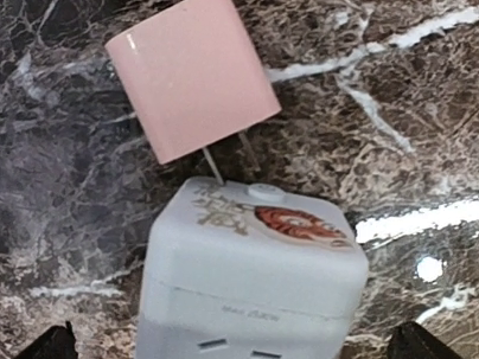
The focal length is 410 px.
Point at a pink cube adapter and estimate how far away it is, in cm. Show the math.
Position in the image: (187, 64)
Edges: (163, 11), (221, 138)
Size in the image = √((221 - 163)² + (138 - 11)²) = 140 px
True size ≈ 4.1 cm
Depth = focal length × true size / size in the image = 410 × 4.1 / 140 = 12.0 cm
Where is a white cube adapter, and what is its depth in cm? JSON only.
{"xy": [256, 268], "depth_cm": 9.2}
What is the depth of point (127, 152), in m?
0.149
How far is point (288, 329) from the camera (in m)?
0.092
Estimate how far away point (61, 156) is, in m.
0.152
